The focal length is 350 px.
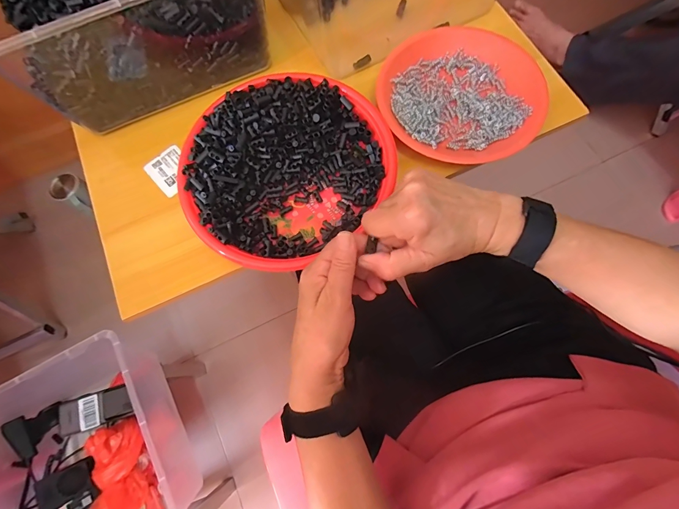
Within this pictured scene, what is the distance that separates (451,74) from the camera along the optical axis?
1.459 feet

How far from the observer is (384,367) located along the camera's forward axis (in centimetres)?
53.0

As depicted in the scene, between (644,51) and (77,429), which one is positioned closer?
(77,429)

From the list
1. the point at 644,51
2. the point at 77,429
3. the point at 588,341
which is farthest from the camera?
the point at 644,51

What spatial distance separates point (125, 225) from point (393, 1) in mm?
467

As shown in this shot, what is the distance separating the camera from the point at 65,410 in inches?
22.52

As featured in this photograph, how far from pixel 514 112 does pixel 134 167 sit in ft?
1.627

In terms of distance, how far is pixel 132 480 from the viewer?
54.6 cm

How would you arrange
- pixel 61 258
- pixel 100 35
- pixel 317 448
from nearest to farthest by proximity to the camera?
pixel 317 448 < pixel 100 35 < pixel 61 258

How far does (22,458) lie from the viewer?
1.900 ft

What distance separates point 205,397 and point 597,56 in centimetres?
130.9

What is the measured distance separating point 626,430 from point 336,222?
0.308 meters

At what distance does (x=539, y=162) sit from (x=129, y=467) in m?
1.198

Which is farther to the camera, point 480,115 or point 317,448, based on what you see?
point 480,115

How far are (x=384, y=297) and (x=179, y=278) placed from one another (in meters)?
0.299

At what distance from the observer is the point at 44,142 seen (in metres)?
1.058

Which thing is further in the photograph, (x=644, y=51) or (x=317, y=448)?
(x=644, y=51)

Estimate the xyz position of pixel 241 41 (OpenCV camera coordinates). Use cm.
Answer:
(-11.7, -25.3, 41.2)

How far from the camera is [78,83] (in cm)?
37.5

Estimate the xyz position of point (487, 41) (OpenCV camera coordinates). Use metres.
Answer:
(0.186, -0.268, 0.436)

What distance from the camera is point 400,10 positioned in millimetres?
478

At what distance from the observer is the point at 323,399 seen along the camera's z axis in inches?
10.63

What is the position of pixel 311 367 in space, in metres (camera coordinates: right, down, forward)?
(-0.021, 0.087, 0.264)
